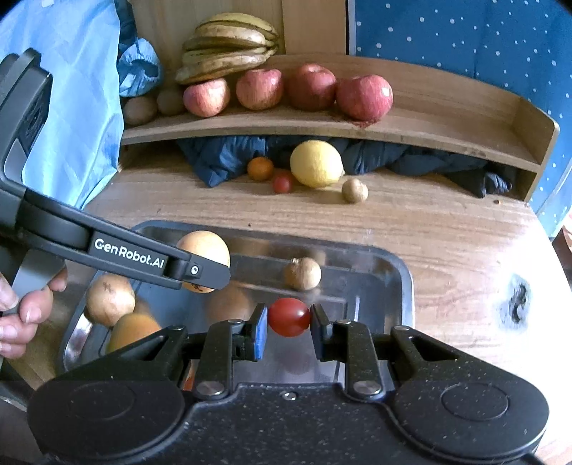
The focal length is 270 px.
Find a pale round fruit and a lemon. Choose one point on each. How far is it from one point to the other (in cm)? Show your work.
Pale round fruit: at (110, 299), depth ≈ 18.6 cm
Lemon: at (316, 165), depth ≈ 28.3 cm
Gap in the image plane ≈ 22.6 cm
Depth gap = 28.3 − 18.6 = 9.7 cm
Total distance = √(gap in the image plane² + depth gap²) = √(22.6² + 9.7²) = 24.6 cm
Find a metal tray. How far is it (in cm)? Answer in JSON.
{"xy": [366, 284], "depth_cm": 22.4}
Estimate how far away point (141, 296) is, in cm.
22.9
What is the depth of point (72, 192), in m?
0.287
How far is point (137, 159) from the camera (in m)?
0.410
